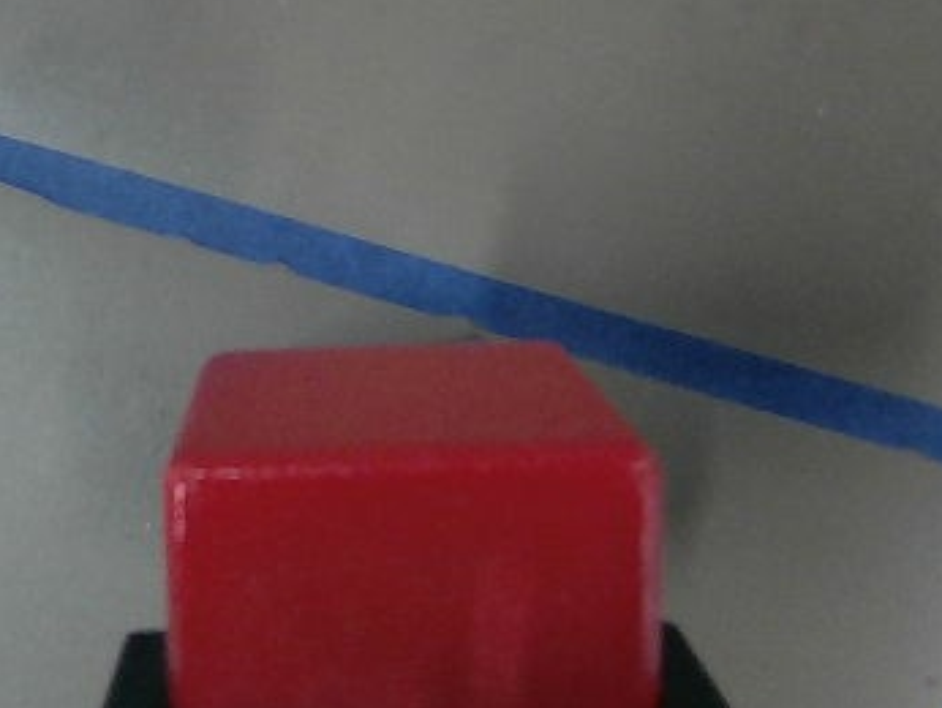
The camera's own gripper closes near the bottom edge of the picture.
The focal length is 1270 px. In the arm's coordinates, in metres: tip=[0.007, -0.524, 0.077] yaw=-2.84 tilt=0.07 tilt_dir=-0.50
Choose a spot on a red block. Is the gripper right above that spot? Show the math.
Red block: pixel (417, 627)
Where the gripper would land: (398, 695)
Offset right in the image ≈ 0.003 m
Offset up in the image ≈ 0.015 m
Image right, in the arm's axes = (cos(yaw), sin(yaw)) = (cos(-2.84), sin(-2.84)) = (-0.955, -0.297)
Image up, in the arm's axes = (-sin(yaw), cos(yaw)) = (0.297, -0.955)
Move = offset right · image right + offset up · image up = 0.003 · (-0.955, -0.297) + 0.015 · (0.297, -0.955) = (0.002, -0.015) m
Target = tip + move = (0.007, -0.524) + (0.002, -0.015) = (0.009, -0.539) m
Length of the move = √(0.002² + (-0.015)²) = 0.015 m
Lined up (within 0.02 m)? 0.015 < 0.02, so yes
